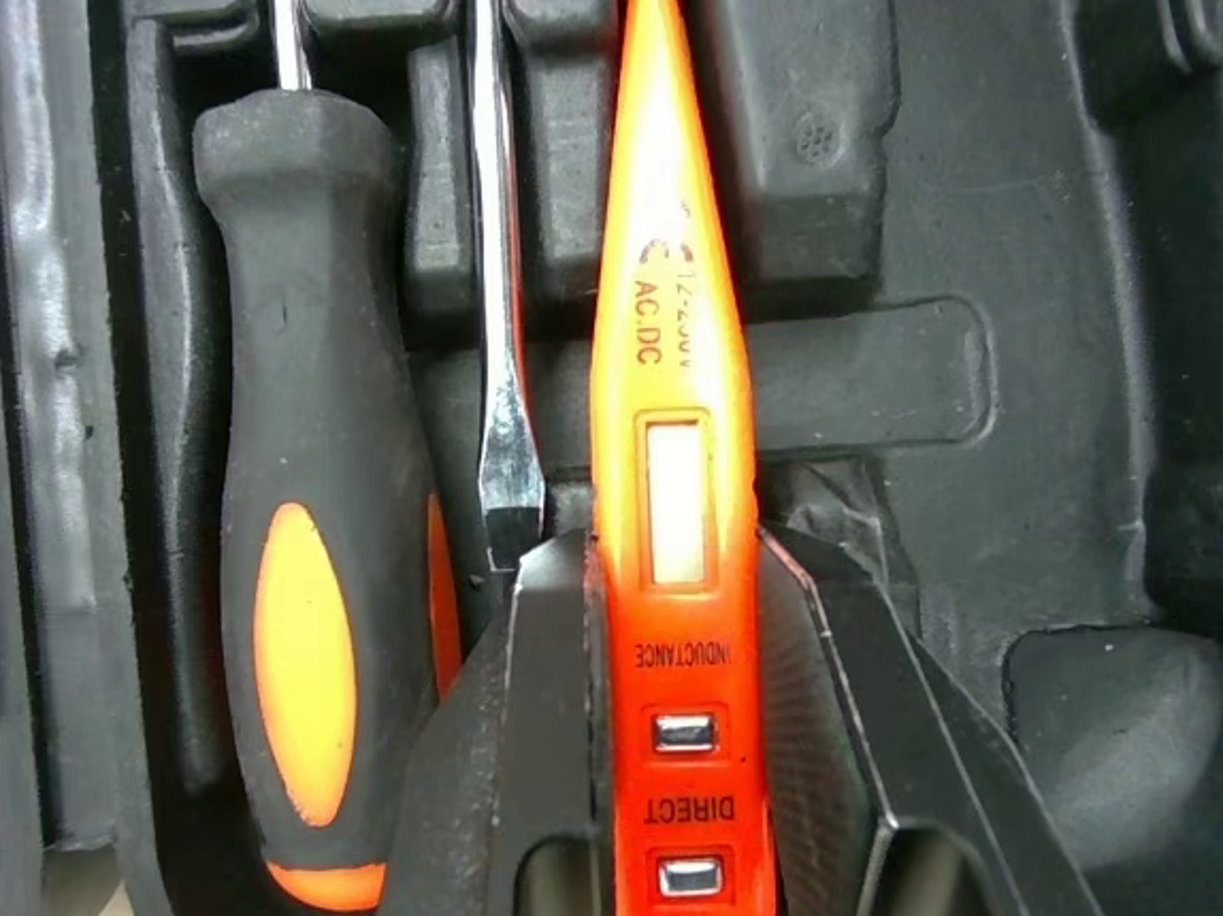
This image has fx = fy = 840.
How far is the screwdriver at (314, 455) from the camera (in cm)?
9.3
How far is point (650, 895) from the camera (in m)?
0.09
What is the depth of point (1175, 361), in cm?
10.4
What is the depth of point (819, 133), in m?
0.09
